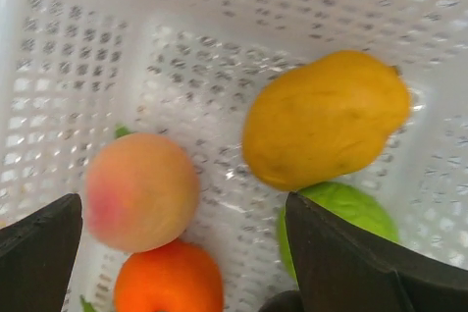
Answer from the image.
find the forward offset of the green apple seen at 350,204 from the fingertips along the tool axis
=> 2.8 cm
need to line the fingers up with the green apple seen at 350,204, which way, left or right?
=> right
